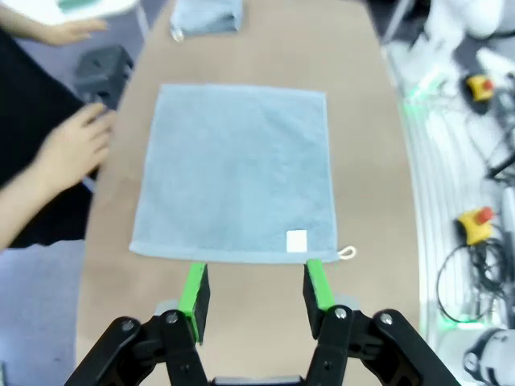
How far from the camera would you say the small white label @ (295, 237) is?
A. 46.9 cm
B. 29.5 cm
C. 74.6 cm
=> A. 46.9 cm
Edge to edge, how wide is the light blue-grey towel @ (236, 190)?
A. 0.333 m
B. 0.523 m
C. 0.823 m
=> A. 0.333 m
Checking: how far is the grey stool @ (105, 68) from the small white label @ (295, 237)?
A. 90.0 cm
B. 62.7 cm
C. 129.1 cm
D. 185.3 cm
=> C. 129.1 cm
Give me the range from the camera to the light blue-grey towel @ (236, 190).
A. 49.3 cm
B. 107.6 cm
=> A. 49.3 cm
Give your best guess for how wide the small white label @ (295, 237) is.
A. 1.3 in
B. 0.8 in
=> A. 1.3 in
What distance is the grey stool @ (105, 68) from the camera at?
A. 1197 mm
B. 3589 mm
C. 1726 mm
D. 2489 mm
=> A. 1197 mm
